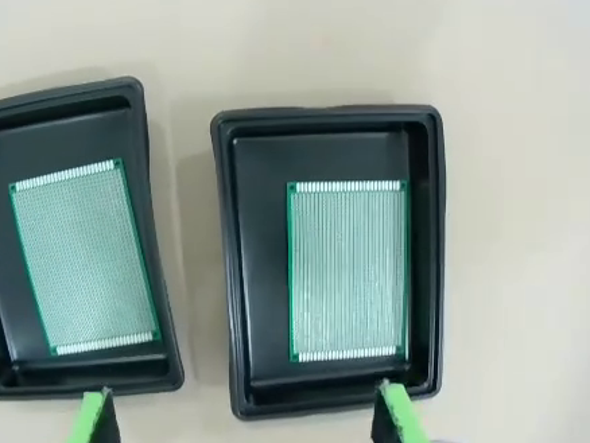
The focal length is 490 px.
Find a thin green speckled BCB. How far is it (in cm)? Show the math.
Position in the image: (80, 257)
Endpoints: (63, 171), (103, 347)
Apparent span = √((103 − 63)² + (347 − 171)²) = 180 px
True span ≈ 11.8 cm
Distance = focal length × true span / apparent span = 490 × 11.8 / 180 = 32.1 cm
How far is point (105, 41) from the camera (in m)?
0.281
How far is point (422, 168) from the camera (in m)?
0.287
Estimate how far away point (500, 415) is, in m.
0.341
